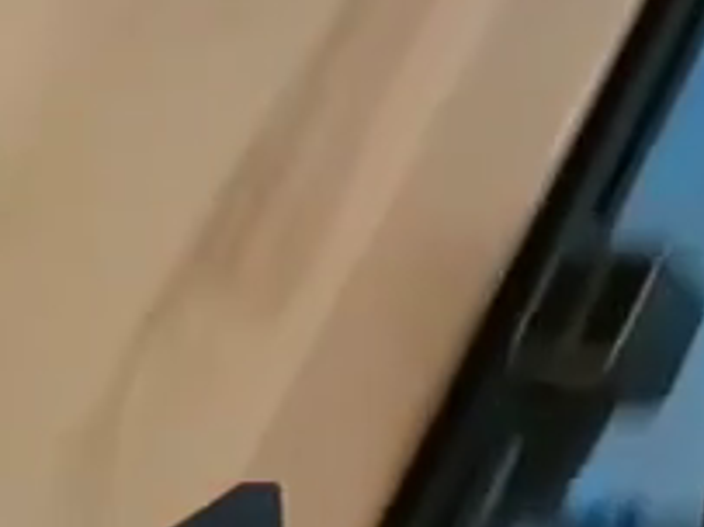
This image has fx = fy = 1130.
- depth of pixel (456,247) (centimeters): 35
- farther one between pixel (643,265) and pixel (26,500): pixel (643,265)
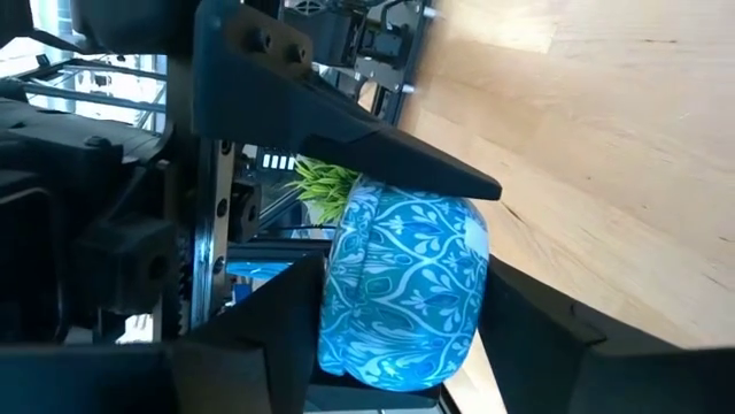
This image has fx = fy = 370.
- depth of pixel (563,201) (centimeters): 31
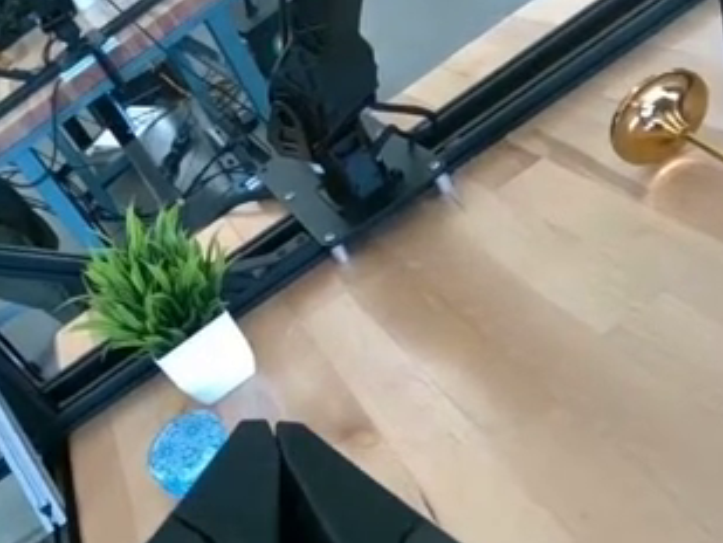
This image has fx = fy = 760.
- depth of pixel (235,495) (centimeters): 8
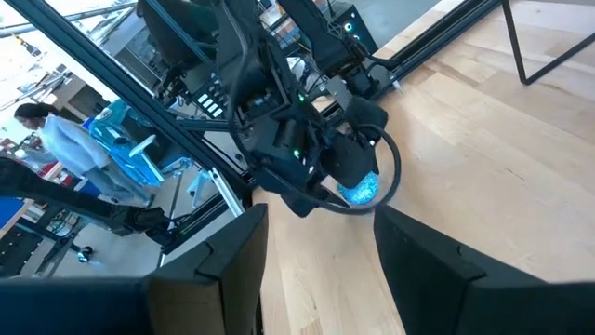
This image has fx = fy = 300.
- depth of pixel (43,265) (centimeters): 321
